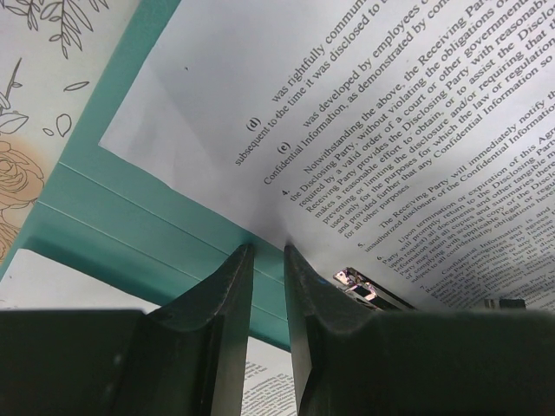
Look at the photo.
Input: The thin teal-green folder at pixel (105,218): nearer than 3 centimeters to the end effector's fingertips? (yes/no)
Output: No
